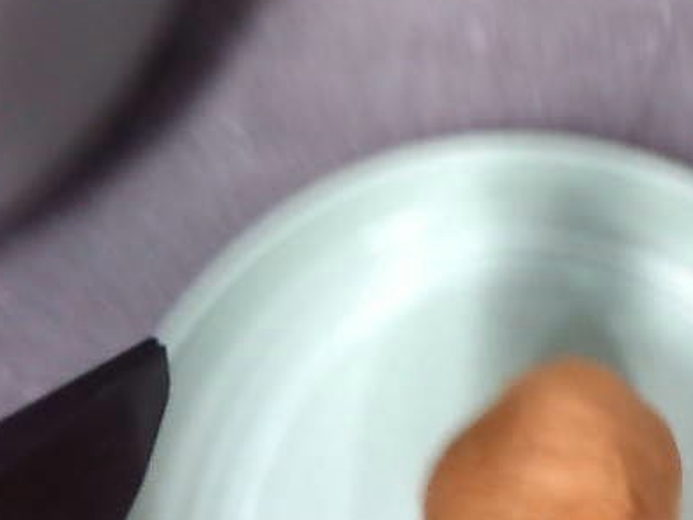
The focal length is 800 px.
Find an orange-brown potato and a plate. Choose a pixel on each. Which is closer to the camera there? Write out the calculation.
Orange-brown potato: pixel (552, 501), depth ~ 14.3 cm
Plate: pixel (370, 315), depth ~ 21.1 cm
Compare the depths: 14.3 < 21.1
Answer: orange-brown potato
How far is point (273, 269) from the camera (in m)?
0.206
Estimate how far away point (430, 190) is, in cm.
20.5
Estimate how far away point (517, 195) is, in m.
0.203
